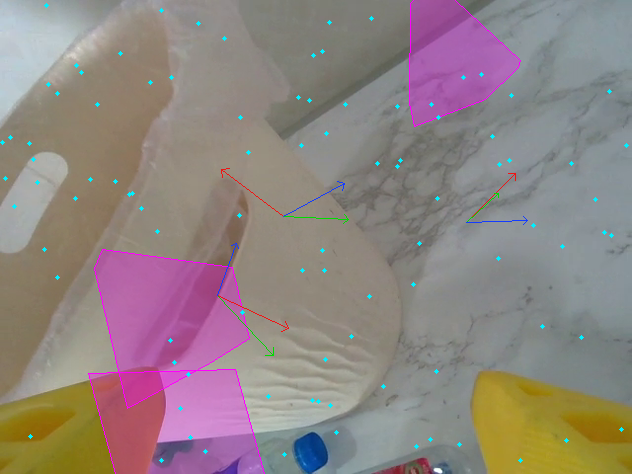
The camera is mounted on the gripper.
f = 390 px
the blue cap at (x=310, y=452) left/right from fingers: Left: 7 millimeters
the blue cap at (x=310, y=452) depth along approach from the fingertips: 161 millimeters
